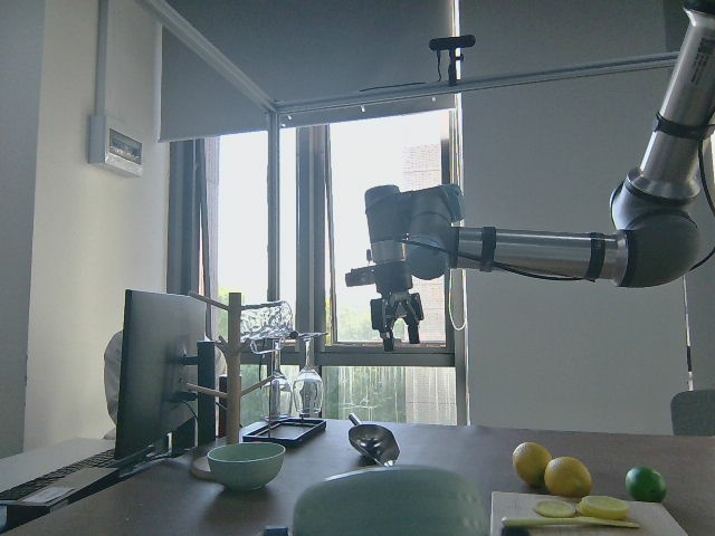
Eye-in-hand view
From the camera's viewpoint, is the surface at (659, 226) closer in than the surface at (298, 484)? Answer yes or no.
yes

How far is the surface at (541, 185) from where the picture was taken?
7.9 feet

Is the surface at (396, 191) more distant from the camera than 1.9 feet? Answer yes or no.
yes

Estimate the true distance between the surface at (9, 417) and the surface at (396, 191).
6.7 feet

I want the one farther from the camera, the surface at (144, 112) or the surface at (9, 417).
the surface at (144, 112)

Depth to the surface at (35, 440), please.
7.0 feet

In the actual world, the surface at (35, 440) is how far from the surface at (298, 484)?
5.8 feet

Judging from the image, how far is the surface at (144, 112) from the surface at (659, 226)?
9.2 feet

